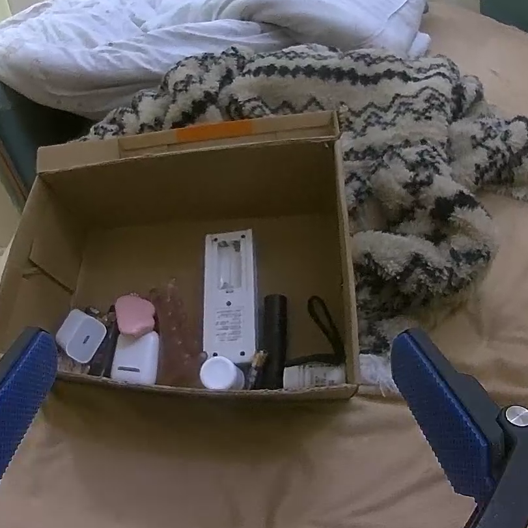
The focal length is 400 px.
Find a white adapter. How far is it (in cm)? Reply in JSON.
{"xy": [135, 358], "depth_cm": 32.4}
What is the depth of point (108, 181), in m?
0.36
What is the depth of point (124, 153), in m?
0.53
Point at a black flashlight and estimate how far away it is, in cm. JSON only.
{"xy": [273, 329], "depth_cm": 31.5}
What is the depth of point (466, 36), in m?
0.97
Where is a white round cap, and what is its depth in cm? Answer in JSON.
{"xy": [219, 372], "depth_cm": 27.5}
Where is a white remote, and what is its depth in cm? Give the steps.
Pixel: (228, 286)
Edge pixels: (203, 295), (256, 296)
Size in the image = sqrt((256 - 203)^2 + (296 - 295)^2) = 53 px
Physical size ≈ 4.6 cm
Depth = focal length * physical size / size in the image = 400 * 4.6 / 53 = 34.7 cm
